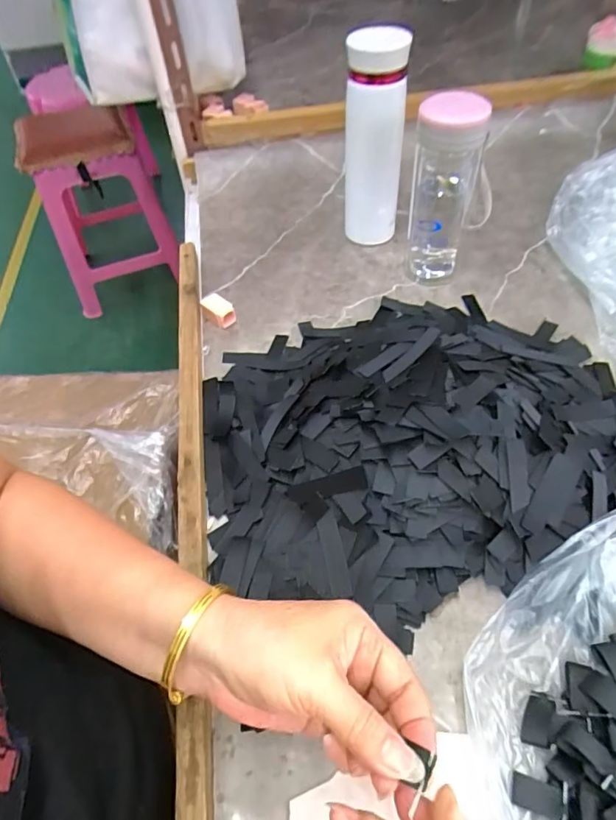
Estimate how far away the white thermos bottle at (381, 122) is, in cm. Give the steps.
Edge pixels: (379, 24), (374, 246)
Real span ≈ 26.0 cm
Span in pixels = sqrt((379 - 374)^2 + (246 - 24)^2) = 222 px
Focal length ≈ 500 px
Depth = focal length * real span / span in pixels = 500 * 26.0 / 222 = 58.6 cm
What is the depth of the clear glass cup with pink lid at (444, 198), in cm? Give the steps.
Edge pixels: (458, 90), (428, 283)
Real span ≈ 21.2 cm
Span in pixels = sqrt((458 - 428)^2 + (283 - 90)^2) = 195 px
Depth = focal length * real span / span in pixels = 500 * 21.2 / 195 = 54.4 cm
